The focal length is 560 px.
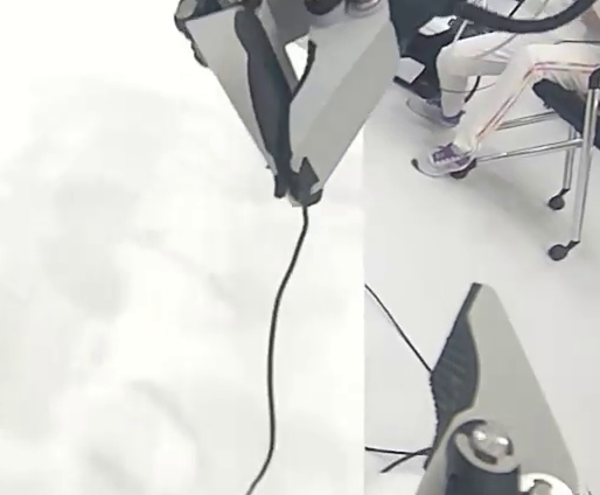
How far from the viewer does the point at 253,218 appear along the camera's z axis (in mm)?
418

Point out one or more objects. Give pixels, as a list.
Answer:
- held zip tie (271, 370)

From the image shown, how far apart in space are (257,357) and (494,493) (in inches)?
10.02

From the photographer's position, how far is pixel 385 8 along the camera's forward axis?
0.146m

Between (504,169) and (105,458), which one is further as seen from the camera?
(504,169)

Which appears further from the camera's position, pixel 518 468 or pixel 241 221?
pixel 241 221

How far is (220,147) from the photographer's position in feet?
1.505

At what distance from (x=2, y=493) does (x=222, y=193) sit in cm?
26.6

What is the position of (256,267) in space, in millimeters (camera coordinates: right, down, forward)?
(-29, 14, 384)

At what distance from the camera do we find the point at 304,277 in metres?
0.404

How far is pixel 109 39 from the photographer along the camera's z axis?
0.483m

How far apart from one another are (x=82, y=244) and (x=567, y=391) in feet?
5.627

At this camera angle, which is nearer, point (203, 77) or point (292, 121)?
point (292, 121)

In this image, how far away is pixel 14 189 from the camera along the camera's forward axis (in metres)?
0.311

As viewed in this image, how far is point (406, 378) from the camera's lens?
1405 millimetres

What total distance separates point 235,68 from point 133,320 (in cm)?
19.1

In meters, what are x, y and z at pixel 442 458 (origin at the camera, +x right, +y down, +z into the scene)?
(0.022, 0.033, 0.090)

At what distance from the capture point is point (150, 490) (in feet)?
0.783
